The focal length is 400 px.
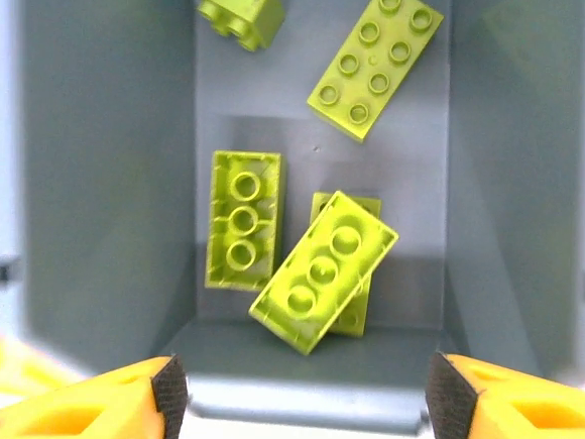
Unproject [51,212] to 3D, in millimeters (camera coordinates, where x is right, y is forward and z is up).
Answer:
(-71, 118, 2)

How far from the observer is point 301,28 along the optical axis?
0.659 ft

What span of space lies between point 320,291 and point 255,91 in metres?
0.11

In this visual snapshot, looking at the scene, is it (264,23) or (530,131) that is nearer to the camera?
(530,131)

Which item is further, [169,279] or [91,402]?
[169,279]

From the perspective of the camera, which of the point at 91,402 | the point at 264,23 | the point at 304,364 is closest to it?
the point at 91,402

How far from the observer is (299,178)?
0.665 ft

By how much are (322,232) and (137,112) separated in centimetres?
9.1

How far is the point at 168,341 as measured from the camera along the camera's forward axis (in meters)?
0.19

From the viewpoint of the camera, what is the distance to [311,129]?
20.1 cm

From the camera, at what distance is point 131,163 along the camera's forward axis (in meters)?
0.16

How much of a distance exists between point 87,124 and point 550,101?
138 millimetres

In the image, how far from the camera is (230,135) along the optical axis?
208 mm

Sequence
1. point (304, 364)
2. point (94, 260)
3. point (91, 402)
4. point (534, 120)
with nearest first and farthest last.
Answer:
point (91, 402) → point (534, 120) → point (94, 260) → point (304, 364)

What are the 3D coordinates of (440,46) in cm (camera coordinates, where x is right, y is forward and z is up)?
(7.1, 19.0, 8.3)

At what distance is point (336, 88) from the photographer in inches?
6.96

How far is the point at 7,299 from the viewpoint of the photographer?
10.4 cm

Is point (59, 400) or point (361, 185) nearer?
point (59, 400)

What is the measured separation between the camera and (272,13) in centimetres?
18.7

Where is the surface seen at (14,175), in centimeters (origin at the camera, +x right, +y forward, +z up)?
(-7.2, 10.4, 1.2)

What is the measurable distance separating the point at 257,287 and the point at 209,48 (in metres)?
0.13

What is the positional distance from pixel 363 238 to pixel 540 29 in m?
0.09

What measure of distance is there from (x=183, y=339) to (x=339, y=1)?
18.3 cm
